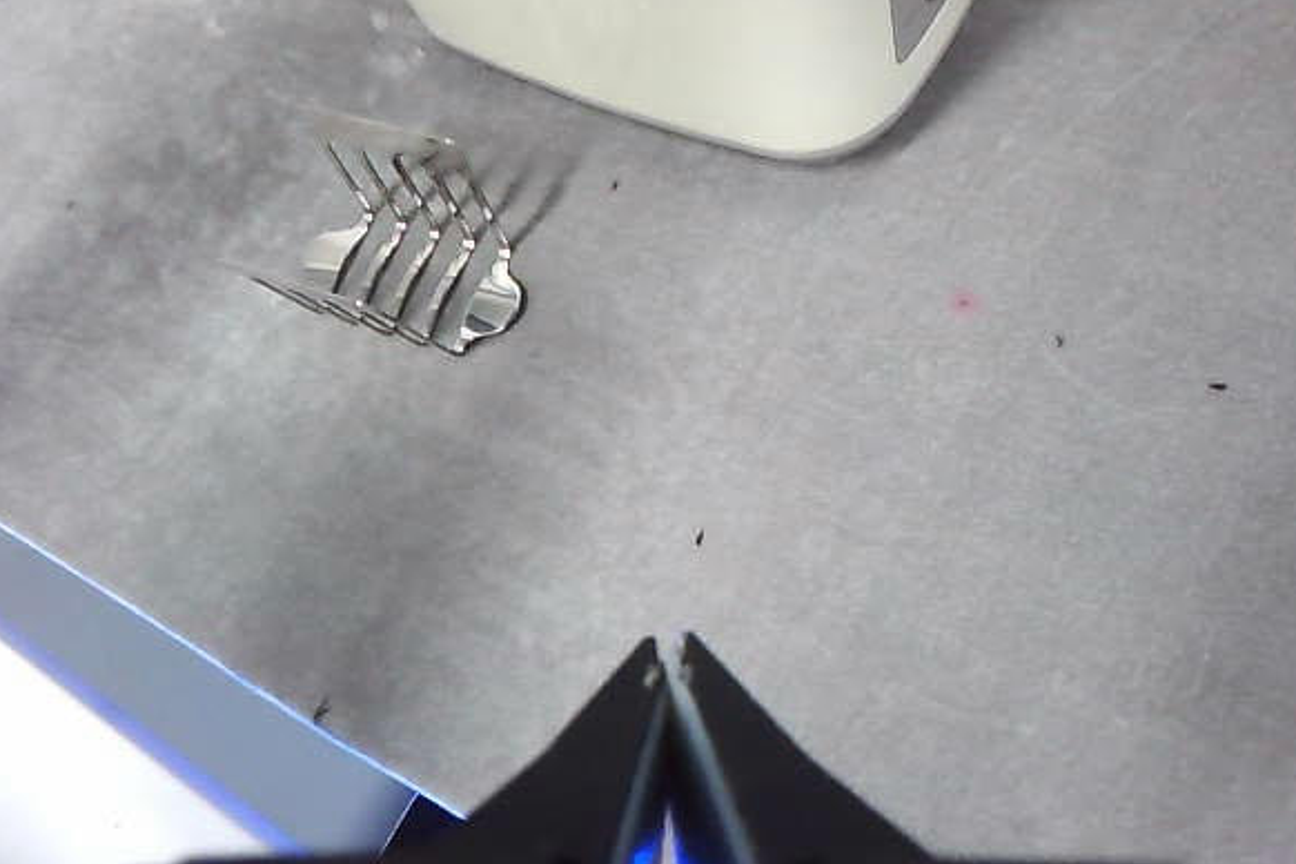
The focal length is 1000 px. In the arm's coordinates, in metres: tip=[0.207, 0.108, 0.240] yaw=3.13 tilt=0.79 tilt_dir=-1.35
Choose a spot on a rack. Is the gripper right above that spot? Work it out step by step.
Rack: pixel (413, 250)
Spot straight below the gripper: (826, 825)
Offset right in the image ≈ -0.173 m
Offset up in the image ≈ 0.245 m
Image right, in the arm's axes = (cos(yaw), sin(yaw)) = (cos(3.13), sin(3.13)) = (-1.000, 0.012)
Image up, in the arm's axes = (-sin(yaw), cos(yaw)) = (-0.012, -1.000)
Move = offset right × image right + offset up × image up = -0.173 × (-1.000, 0.012) + 0.245 × (-0.012, -1.000) = (0.170, -0.247) m
Goal = tip + move = (0.207, 0.108) + (0.170, -0.247) = (0.377, -0.139) m
Distance to move = √(0.170² + (-0.247)²) = 0.300 m
Lined up (within 0.02 m)? 0.300 ≥ 0.02, so no
